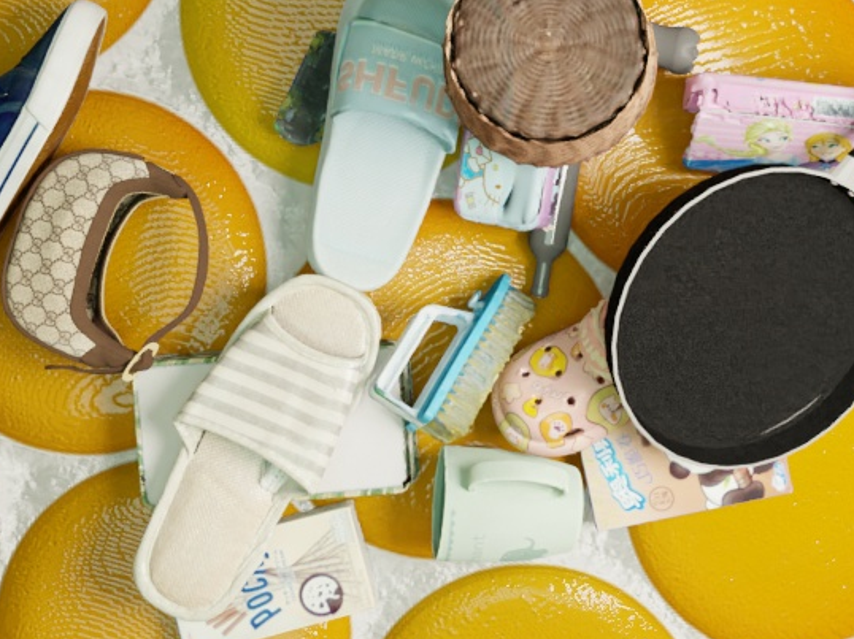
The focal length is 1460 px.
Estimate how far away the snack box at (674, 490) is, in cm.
109.8
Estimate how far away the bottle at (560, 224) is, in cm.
109.4
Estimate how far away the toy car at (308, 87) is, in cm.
109.2
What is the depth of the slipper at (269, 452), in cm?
104.3
